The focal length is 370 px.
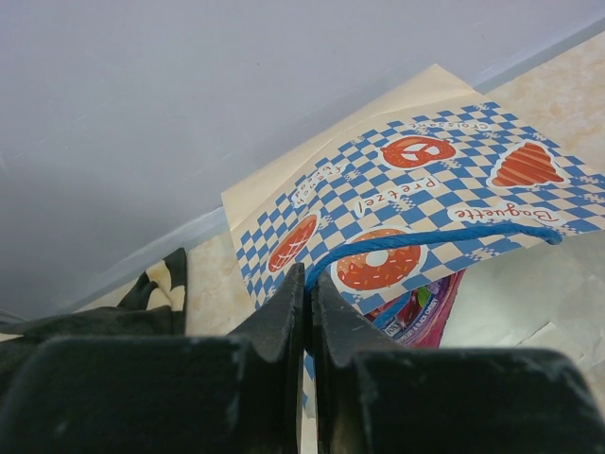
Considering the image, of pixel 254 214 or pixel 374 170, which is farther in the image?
pixel 254 214

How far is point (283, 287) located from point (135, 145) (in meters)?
0.403

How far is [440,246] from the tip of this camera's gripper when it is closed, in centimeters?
8.5

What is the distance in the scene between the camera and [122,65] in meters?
0.375

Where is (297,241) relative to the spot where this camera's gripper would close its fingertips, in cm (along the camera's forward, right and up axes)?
(11.7, -0.8, 0.9)

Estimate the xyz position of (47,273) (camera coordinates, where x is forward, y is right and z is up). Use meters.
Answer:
(0.551, -0.391, -0.070)

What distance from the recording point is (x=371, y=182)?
0.268 m

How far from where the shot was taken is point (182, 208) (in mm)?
545

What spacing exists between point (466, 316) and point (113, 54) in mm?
460

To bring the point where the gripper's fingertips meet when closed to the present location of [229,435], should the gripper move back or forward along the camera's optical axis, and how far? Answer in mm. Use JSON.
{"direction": "back", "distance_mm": 114}

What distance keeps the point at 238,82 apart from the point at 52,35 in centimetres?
18.1

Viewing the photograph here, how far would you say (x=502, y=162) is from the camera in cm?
24.8

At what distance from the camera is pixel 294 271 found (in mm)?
138

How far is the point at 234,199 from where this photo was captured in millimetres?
377

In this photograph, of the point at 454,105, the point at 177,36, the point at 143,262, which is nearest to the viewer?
the point at 454,105

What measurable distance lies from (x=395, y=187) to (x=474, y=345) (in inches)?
9.29

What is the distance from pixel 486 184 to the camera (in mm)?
230

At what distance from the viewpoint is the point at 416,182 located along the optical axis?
0.817 ft

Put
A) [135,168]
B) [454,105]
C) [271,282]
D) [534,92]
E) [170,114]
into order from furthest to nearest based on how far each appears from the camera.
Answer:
[534,92], [135,168], [170,114], [454,105], [271,282]

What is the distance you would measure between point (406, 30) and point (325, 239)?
0.344 meters

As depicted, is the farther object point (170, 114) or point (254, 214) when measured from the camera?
point (170, 114)

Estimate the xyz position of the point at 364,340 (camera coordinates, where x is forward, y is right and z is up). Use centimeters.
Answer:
(7.7, 1.2, -2.3)

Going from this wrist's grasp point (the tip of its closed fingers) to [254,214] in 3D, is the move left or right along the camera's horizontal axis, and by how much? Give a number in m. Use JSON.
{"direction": "left", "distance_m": 0.049}

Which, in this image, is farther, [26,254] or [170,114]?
[26,254]

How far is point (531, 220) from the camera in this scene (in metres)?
0.200

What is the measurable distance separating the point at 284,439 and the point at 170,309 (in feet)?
1.540

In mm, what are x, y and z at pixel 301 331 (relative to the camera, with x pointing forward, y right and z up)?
(106, -2, -30)
